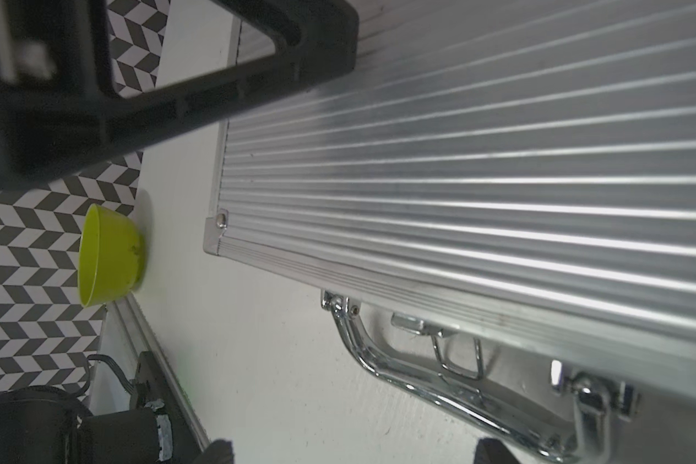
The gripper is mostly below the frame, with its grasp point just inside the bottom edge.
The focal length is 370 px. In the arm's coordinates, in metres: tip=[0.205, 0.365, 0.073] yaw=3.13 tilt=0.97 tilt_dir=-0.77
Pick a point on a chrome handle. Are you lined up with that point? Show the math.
Chrome handle: at (500, 412)
Going straight down, the gripper lands at: (457, 405)
Offset right in the picture ≈ 0.016 m
Offset up in the picture ≈ 0.001 m
Picture right, in the arm's axes = (cos(yaw), sin(yaw)) = (cos(3.13), sin(3.13)) = (-1.000, 0.012)
Picture up, in the arm's axes = (-sin(yaw), cos(yaw)) = (-0.012, -1.000)
Move = offset right × picture right + offset up × picture up = 0.016 × (-1.000, 0.012) + 0.001 × (-0.012, -1.000) = (-0.016, -0.001) m
Target = tip + move = (0.205, 0.365) + (-0.016, -0.001) = (0.189, 0.364) m
Distance to move = √((-0.016)² + (-0.001)²) = 0.016 m
Lined up (within 0.02 m)? 0.016 < 0.02, so yes
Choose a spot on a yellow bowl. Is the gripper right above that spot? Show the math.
Yellow bowl: at (111, 239)
Going straight down, the gripper lands at: (457, 405)
Offset right in the picture ≈ -0.368 m
Offset up in the picture ≈ 0.092 m
Picture right, in the arm's axes = (cos(yaw), sin(yaw)) = (cos(3.13), sin(3.13)) = (-1.000, 0.012)
Picture up, in the arm's axes = (-sin(yaw), cos(yaw)) = (-0.012, -1.000)
Move = offset right × picture right + offset up × picture up = -0.368 × (-1.000, 0.012) + 0.092 × (-0.012, -1.000) = (0.367, -0.096) m
Target = tip + move = (0.205, 0.365) + (0.367, -0.096) = (0.572, 0.269) m
Distance to move = √(0.367² + (-0.096)²) = 0.379 m
Lined up (within 0.02 m)? 0.379 ≥ 0.02, so no
